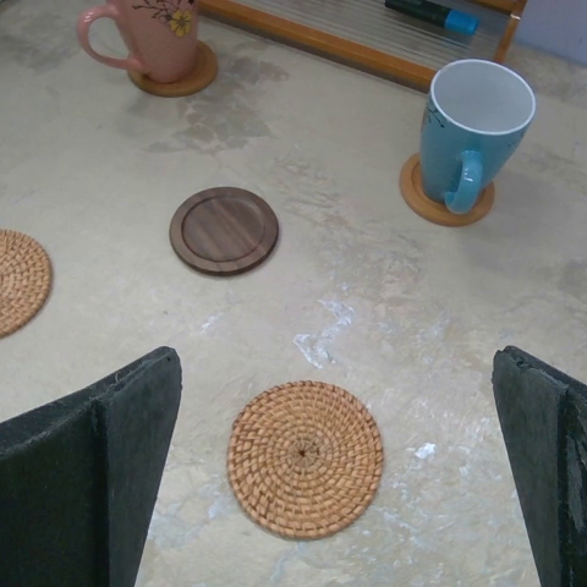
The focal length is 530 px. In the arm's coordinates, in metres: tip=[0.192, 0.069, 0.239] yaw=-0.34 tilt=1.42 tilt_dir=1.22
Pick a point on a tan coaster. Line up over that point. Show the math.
Tan coaster: pixel (305, 445)
Spot straight below the gripper: (315, 500)
Offset right in the image ~ -0.008 m
Offset up in the image ~ 0.035 m
Image right, in the arm's axes = (cos(yaw), sin(yaw)) = (cos(-0.34), sin(-0.34)) = (0.943, -0.333)
Image up, in the arm's axes = (-sin(yaw), cos(yaw)) = (0.333, 0.943)
Move = offset right * image right + offset up * image up = -0.008 * (0.943, -0.333) + 0.035 * (0.333, 0.943) = (0.004, 0.036) m
New position = tip + move = (0.192, 0.069) + (0.004, 0.036) = (0.196, 0.105) m
Distance to move = sqrt(0.004**2 + 0.036**2) = 0.036 m
Lined up before the move (within 0.02 m)? 0.036 >= 0.02, so no
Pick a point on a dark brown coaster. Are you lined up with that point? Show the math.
Dark brown coaster: pixel (223, 223)
Spot straight below the gripper: (315, 500)
Offset right in the image ~ -0.084 m
Offset up in the image ~ 0.220 m
Image right, in the arm's axes = (cos(yaw), sin(yaw)) = (cos(-0.34), sin(-0.34)) = (0.943, -0.333)
Image up, in the arm's axes = (-sin(yaw), cos(yaw)) = (0.333, 0.943)
Move = offset right * image right + offset up * image up = -0.084 * (0.943, -0.333) + 0.220 * (0.333, 0.943) = (-0.006, 0.235) m
New position = tip + move = (0.192, 0.069) + (-0.006, 0.235) = (0.186, 0.304) m
Distance to move = sqrt((-0.006)**2 + 0.235**2) = 0.235 m
Lined up (within 0.02 m)? 0.235 >= 0.02, so no
